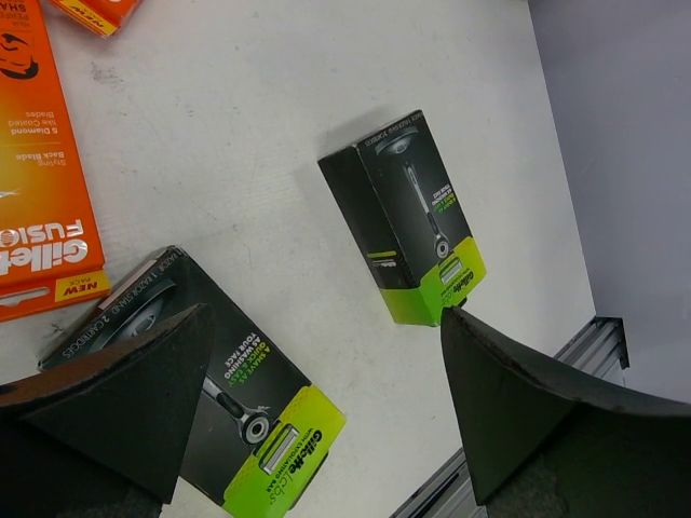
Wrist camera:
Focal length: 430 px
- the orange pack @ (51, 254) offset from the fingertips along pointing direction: 7 centimetres
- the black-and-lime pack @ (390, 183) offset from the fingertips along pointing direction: 20 centimetres
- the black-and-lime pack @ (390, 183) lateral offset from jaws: 4 centimetres right
